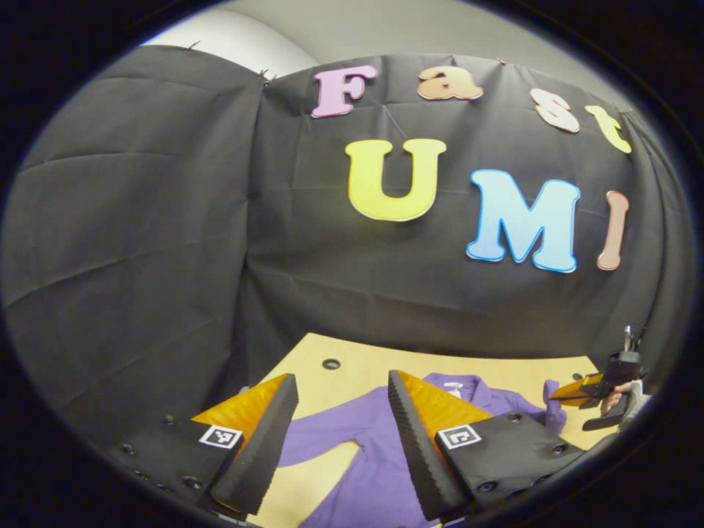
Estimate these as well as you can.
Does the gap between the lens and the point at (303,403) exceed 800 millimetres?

No.

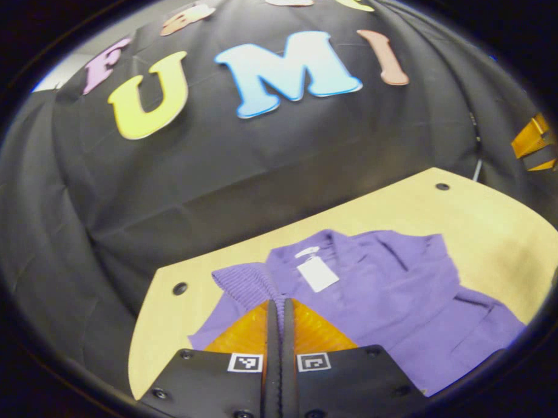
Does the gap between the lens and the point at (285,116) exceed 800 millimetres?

No.

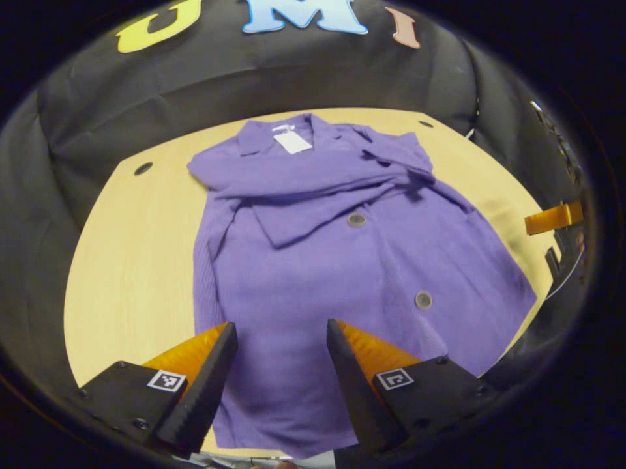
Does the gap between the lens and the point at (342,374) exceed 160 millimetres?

No.

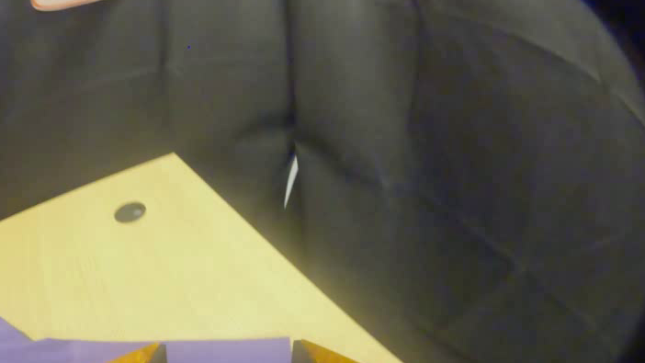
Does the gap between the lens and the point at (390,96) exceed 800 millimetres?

No.

